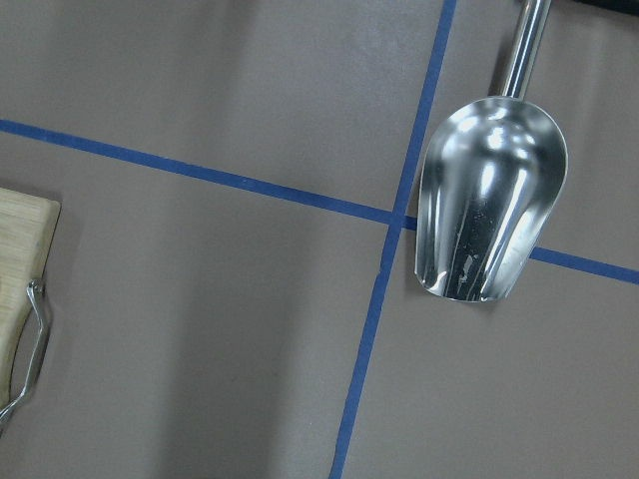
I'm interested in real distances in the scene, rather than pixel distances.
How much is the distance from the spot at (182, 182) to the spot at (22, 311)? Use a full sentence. The segment joining the spot at (182, 182) and the spot at (22, 311) has a length of 15.6cm.
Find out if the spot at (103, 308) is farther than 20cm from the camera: yes
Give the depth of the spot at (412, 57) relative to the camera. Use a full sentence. The scene depth at the spot at (412, 57) is 36.3cm.
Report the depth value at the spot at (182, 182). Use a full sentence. The spot at (182, 182) appears at a camera distance of 36.4cm.
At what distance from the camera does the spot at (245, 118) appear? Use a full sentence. The camera is separated from the spot at (245, 118) by 36.5cm.
